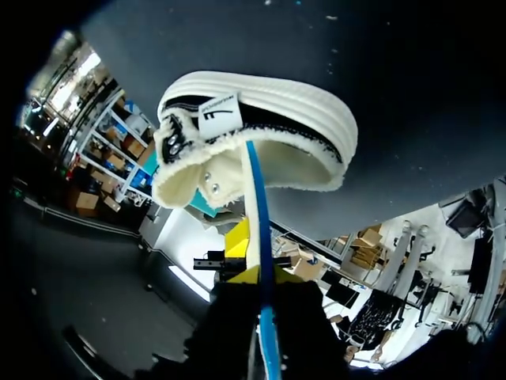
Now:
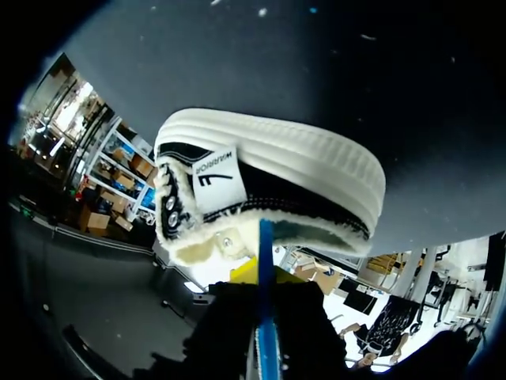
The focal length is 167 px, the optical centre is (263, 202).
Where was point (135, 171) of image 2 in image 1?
[126, 151]
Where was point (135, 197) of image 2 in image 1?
[125, 177]
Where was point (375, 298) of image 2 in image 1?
[358, 293]
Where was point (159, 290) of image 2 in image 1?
[143, 273]
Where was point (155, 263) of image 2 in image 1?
[141, 245]
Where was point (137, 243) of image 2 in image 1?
[124, 225]
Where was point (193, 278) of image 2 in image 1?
[177, 261]
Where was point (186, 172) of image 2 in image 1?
[190, 115]
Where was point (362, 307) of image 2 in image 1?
[344, 300]
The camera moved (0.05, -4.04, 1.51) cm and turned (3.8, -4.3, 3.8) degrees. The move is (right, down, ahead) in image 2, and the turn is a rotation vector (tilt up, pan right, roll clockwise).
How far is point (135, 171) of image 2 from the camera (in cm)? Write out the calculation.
In image 1: (126, 151)
Lens distortion: too large to triangulate
Depth ≈ 223.7 cm
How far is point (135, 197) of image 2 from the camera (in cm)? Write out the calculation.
In image 1: (125, 177)
Lens distortion: too large to triangulate
Depth ≈ 241.1 cm
